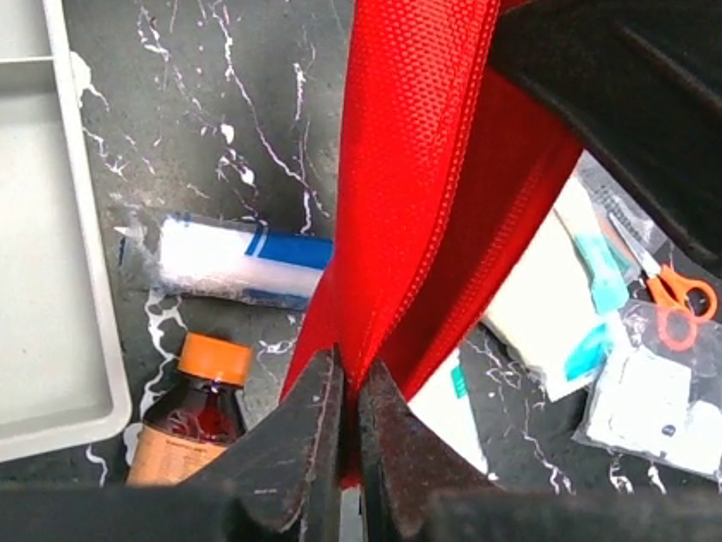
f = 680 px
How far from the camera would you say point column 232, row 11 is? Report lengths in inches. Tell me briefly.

Maybe 12.4 inches.

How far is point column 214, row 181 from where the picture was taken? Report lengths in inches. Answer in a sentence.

Its depth is about 12.2 inches.

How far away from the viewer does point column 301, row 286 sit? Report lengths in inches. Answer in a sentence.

The camera is 11.4 inches from point column 301, row 286.

